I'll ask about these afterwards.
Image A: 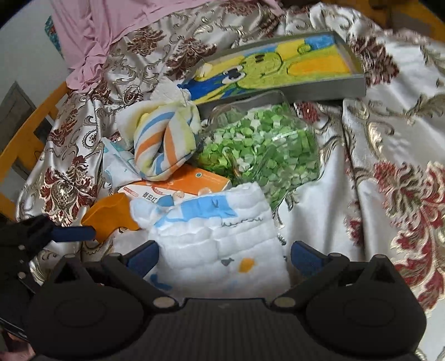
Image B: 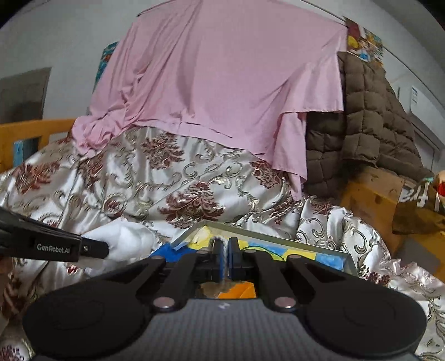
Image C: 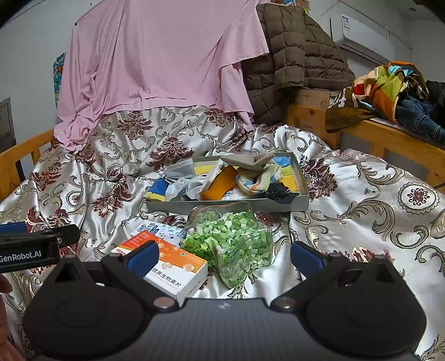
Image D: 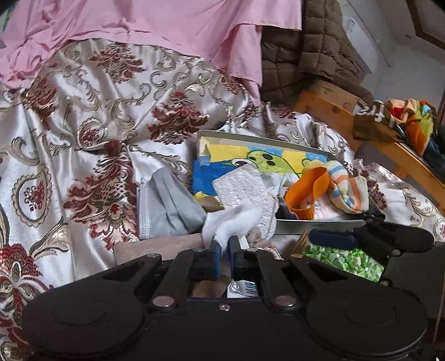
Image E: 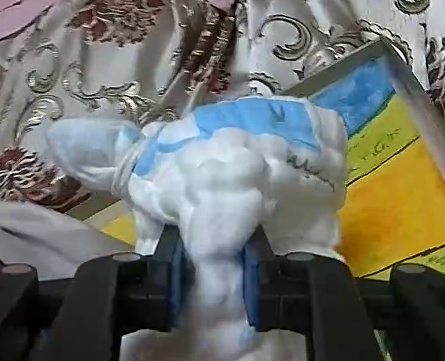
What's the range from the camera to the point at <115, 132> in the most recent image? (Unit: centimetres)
15.6cm
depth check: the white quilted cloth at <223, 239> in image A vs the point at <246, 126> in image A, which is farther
the point at <246, 126> in image A
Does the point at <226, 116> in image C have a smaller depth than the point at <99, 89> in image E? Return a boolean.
false
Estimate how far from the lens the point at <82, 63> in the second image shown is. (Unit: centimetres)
88.6cm
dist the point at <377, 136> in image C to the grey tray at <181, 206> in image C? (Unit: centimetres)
52.5cm
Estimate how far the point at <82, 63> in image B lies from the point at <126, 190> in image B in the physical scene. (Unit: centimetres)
113.4cm
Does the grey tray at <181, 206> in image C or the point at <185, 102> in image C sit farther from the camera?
the point at <185, 102> in image C
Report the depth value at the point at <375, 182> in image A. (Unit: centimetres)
17.0cm
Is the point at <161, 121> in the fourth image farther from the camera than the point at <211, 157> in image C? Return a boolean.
false
